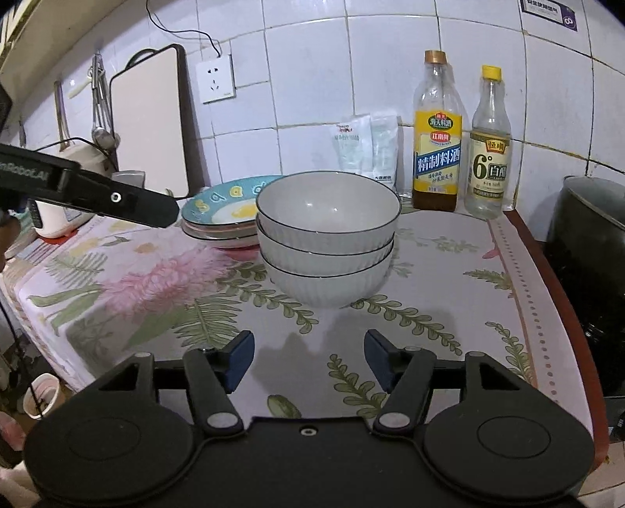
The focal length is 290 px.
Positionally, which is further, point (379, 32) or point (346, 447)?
point (379, 32)

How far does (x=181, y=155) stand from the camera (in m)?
0.535

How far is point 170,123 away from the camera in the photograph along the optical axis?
0.511 metres

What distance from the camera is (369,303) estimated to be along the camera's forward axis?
0.258 meters

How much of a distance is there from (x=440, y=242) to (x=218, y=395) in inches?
13.42

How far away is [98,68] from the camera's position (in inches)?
19.20

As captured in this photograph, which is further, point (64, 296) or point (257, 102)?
point (257, 102)

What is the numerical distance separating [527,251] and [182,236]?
1.632ft

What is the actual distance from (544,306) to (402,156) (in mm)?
333

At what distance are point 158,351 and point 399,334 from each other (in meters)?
0.204

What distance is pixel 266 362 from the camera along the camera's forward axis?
21.0cm

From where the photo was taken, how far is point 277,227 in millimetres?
205

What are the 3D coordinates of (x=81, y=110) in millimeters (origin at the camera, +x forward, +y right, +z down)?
(601, -707, -507)

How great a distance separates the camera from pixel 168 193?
578 millimetres

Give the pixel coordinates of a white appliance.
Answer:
[54, 220]

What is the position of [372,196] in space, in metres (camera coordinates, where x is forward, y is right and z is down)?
(0.246, 0.057, -0.066)

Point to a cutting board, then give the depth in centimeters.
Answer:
(150, 129), 53.2 centimeters

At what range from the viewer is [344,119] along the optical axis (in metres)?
0.449

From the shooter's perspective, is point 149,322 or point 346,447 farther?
point 149,322
